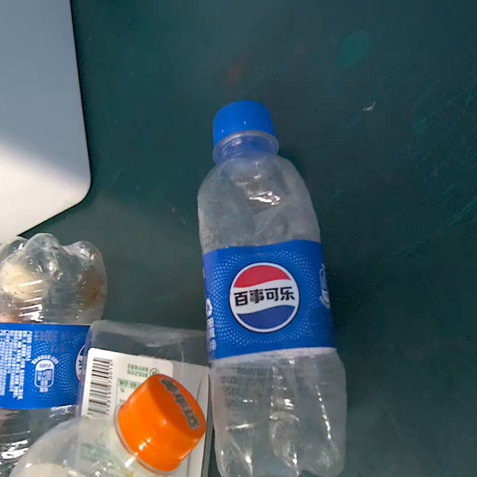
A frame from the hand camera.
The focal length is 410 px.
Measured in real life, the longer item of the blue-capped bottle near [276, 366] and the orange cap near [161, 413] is the blue-capped bottle.
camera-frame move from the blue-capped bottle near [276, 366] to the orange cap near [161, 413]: 1.6 in to the left, 0.6 in down and 0.4 in back
